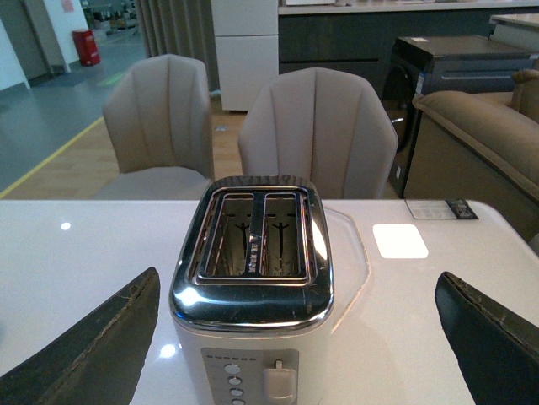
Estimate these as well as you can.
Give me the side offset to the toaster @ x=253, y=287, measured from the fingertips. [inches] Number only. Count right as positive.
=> -0.9
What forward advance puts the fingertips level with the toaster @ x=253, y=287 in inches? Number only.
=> 5.7
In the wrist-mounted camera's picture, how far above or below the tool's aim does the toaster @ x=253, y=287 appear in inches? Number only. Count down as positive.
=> 5.5
